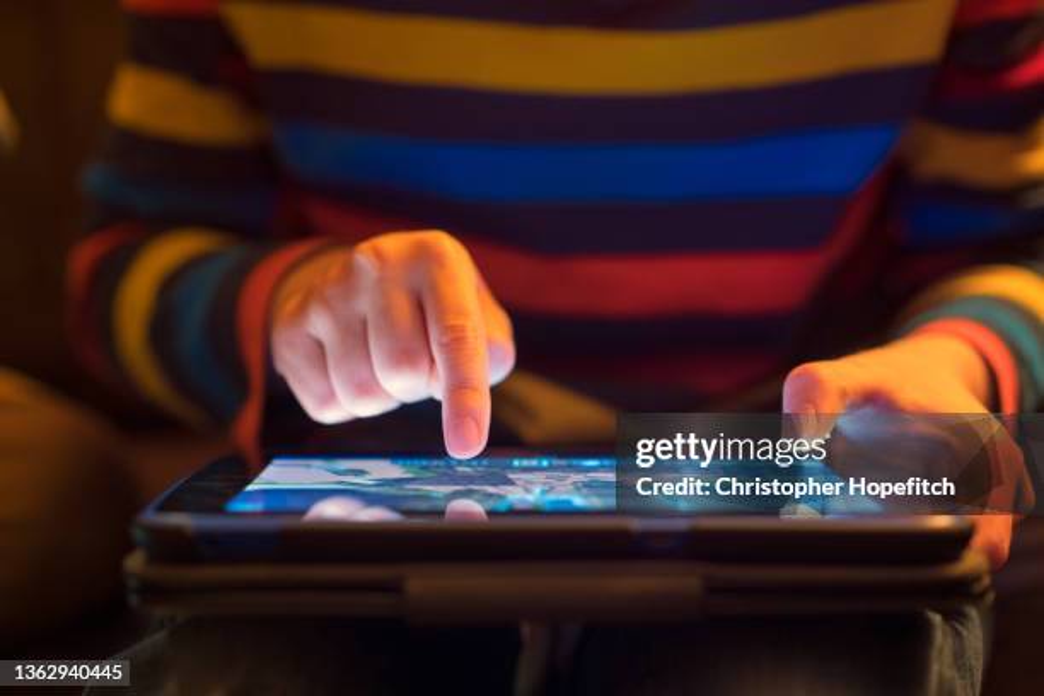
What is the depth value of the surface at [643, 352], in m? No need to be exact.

Close to 0.74 m.

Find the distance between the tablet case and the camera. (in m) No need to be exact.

Roughly 0.50 m.

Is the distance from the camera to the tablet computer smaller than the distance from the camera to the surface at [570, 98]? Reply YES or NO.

YES

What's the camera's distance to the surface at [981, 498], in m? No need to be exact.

Approximately 0.54 m.

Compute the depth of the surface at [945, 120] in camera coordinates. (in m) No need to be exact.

Depth: 0.73 m.

